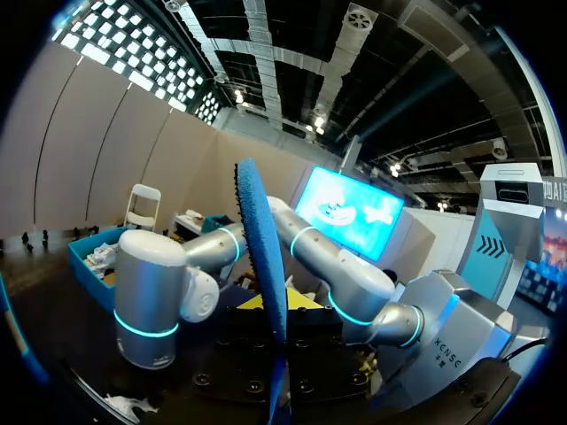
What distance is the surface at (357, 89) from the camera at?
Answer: 150.0 inches
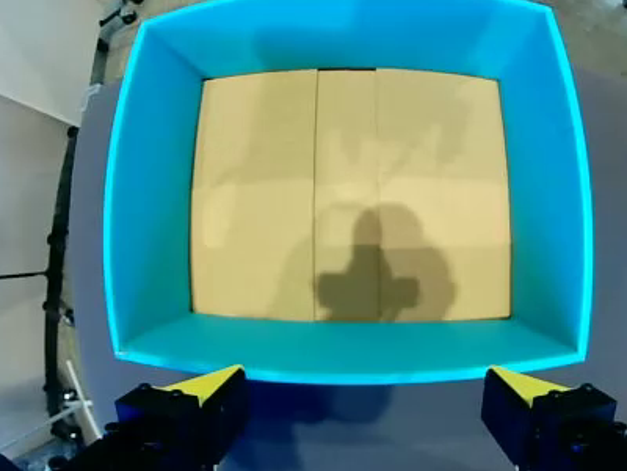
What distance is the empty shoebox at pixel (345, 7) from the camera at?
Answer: 9.3 inches
